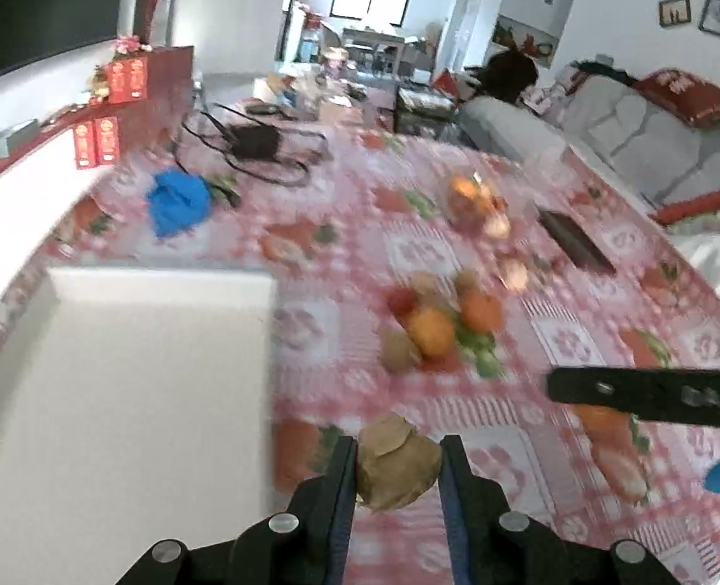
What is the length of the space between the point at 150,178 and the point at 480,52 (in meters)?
4.858

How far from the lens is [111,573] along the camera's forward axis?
128 millimetres

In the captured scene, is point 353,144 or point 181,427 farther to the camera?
point 353,144

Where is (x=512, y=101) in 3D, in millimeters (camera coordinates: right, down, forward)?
(1070, -1455, 2497)

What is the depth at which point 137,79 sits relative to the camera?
72.56 inches

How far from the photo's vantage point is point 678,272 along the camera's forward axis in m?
0.432

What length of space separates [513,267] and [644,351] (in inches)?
7.09

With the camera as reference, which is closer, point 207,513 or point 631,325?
point 207,513

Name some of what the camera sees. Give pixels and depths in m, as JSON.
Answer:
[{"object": "worktop", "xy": [559, 323], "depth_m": 0.349}]

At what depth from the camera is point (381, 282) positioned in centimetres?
34.8

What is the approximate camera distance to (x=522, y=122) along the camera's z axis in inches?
75.66

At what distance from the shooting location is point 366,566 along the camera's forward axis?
0.531 feet

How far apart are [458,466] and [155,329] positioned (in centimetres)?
24.4

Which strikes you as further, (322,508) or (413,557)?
(413,557)

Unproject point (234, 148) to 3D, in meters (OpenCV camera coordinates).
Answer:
(-0.178, -0.205, 0.508)

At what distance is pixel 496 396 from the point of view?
26.5 cm

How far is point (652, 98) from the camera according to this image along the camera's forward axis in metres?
1.521

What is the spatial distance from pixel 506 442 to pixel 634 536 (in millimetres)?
121
